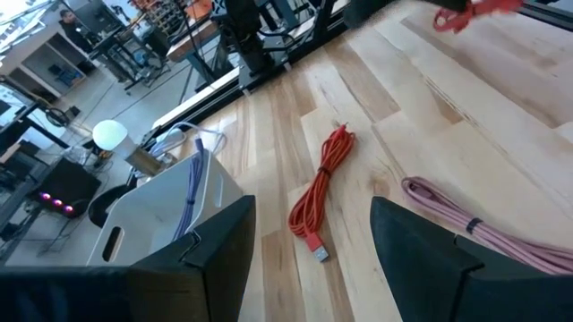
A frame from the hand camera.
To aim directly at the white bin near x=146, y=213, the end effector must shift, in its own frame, down.
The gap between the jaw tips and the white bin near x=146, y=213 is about 43.1 centimetres.
